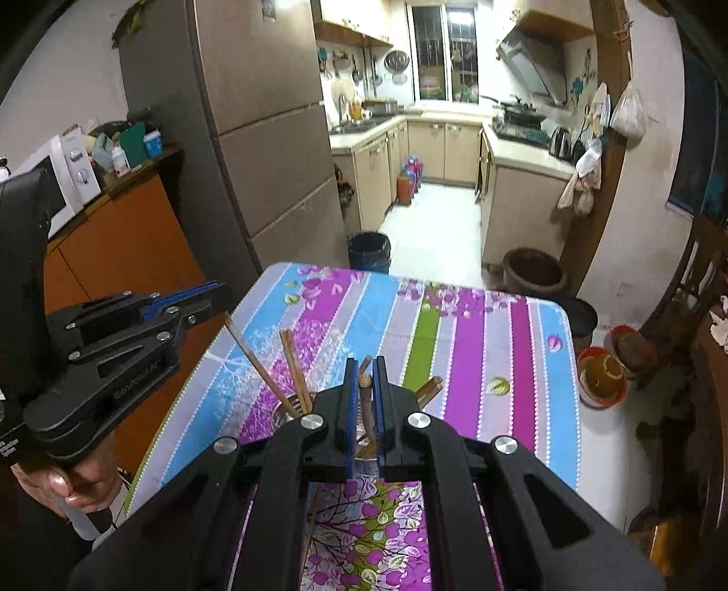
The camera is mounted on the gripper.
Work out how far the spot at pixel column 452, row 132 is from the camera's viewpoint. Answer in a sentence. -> The photo places the spot at pixel column 452, row 132 at a depth of 93.3 in.
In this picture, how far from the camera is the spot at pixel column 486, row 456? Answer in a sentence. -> The depth of the spot at pixel column 486, row 456 is 2.5 in.
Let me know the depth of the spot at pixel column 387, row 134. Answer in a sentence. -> In camera coordinates, the spot at pixel column 387, row 134 has a depth of 77.5 in.
